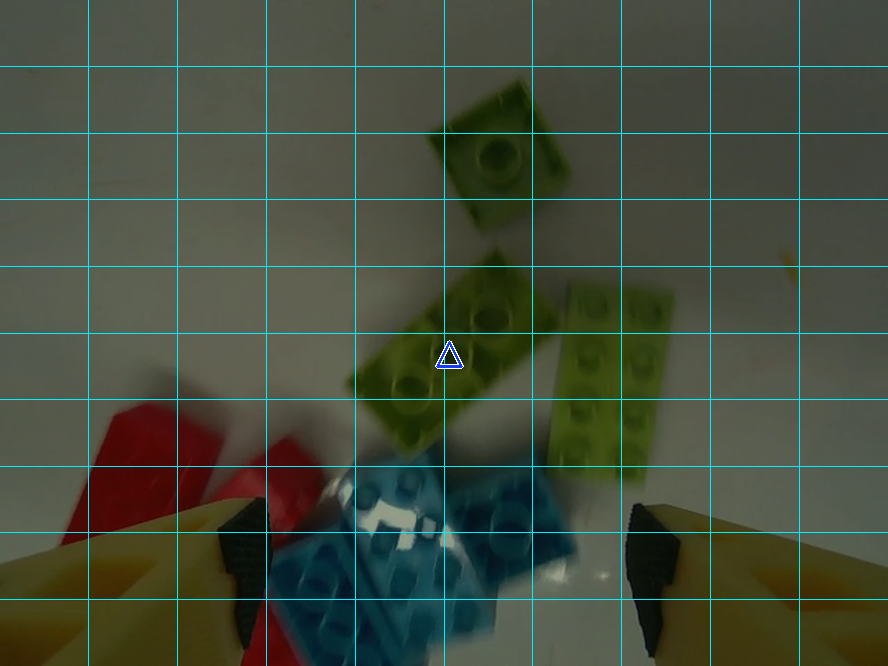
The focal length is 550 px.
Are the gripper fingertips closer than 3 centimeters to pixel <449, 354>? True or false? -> False.
